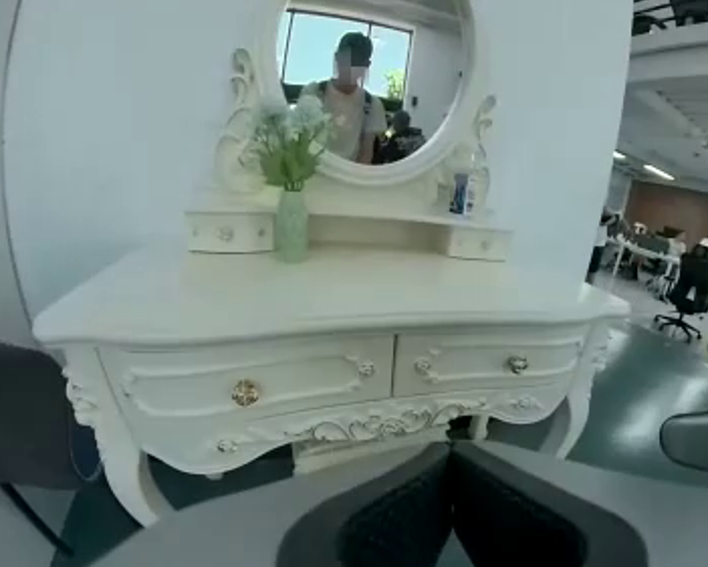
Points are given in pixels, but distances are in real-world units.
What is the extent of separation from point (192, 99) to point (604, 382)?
7.362ft

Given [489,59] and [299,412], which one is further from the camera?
[489,59]

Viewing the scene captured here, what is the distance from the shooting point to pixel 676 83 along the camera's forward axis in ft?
4.84

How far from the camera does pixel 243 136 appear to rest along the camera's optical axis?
0.63m

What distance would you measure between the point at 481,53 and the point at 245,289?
0.74 m

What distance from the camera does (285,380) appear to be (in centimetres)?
39.7

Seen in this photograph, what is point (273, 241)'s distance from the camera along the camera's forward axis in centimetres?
60.6

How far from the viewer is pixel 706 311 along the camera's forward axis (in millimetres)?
2029

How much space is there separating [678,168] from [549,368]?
552.0 cm

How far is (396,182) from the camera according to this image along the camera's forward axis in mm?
695

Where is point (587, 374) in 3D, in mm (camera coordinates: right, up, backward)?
(487, -196, -500)

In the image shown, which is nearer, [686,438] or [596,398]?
[686,438]

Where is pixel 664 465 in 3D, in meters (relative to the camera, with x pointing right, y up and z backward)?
(1.320, -0.832, -0.751)

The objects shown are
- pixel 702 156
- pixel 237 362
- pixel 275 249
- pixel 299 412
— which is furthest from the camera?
pixel 702 156

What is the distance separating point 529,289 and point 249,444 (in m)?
0.54

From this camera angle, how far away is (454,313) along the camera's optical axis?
0.40 m

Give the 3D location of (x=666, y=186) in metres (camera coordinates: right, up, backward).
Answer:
(4.986, 1.758, -3.195)

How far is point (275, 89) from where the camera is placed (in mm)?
605

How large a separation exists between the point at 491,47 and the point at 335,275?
690 mm

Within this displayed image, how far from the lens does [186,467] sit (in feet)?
1.32

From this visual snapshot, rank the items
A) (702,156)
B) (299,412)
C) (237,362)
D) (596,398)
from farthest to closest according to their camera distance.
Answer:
(702,156), (596,398), (299,412), (237,362)

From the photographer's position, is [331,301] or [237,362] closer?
[237,362]

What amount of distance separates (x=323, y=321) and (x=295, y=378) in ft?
0.31
